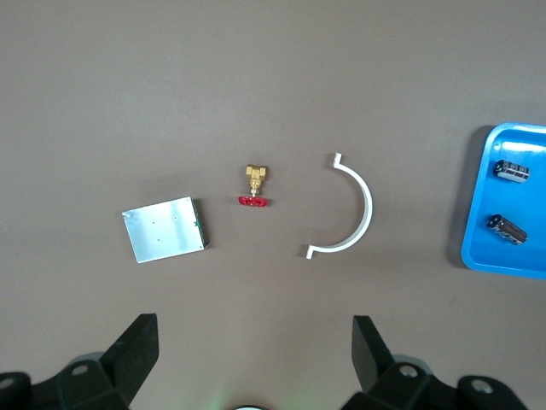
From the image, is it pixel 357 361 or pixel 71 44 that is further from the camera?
pixel 71 44

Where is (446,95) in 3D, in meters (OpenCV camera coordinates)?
(0.301, -0.199, 0.578)

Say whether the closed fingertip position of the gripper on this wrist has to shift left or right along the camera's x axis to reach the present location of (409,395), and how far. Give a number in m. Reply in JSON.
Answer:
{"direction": "right", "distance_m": 0.048}

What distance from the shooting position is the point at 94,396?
0.287 feet

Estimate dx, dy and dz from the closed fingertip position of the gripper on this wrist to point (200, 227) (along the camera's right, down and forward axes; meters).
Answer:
(-0.124, -0.028, 0.432)

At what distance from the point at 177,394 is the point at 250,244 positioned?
1.186 feet

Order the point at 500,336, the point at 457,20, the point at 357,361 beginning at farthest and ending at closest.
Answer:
the point at 500,336 > the point at 457,20 > the point at 357,361

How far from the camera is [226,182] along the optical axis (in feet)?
2.019

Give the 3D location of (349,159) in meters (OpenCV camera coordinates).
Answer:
(0.134, -0.089, 0.601)

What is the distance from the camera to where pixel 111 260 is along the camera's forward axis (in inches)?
25.47

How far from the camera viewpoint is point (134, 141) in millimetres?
609

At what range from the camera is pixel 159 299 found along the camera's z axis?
2.154 feet

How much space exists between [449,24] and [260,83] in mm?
337

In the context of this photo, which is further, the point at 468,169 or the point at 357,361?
the point at 468,169

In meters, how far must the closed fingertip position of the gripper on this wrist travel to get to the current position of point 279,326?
0.523

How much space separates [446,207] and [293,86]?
1.172 feet

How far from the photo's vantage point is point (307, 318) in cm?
65.3

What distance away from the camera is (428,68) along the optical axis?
1.876 ft

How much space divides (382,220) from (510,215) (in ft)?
0.769

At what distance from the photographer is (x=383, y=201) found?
61.1cm

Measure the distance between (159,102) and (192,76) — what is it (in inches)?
3.04

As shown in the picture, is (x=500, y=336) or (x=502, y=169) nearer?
(x=502, y=169)

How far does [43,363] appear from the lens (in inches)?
27.02

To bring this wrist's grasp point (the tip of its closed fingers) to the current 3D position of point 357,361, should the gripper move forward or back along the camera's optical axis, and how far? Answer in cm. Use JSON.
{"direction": "back", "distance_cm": 2.7}

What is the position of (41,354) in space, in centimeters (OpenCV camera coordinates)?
(-48.8, 30.5, 68.3)

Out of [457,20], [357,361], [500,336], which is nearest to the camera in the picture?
[357,361]

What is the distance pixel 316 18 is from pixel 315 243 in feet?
1.303
